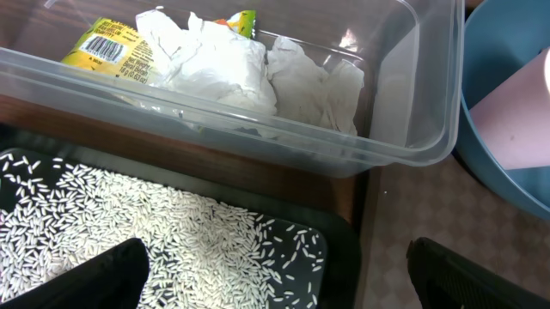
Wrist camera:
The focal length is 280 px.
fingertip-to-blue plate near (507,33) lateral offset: Right by 21.1 centimeters.
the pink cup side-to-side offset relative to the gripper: Right by 14.9 centimeters.
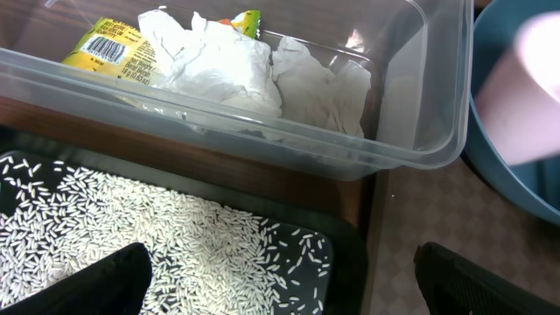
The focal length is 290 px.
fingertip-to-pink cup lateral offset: Right by 15.0 centimeters.
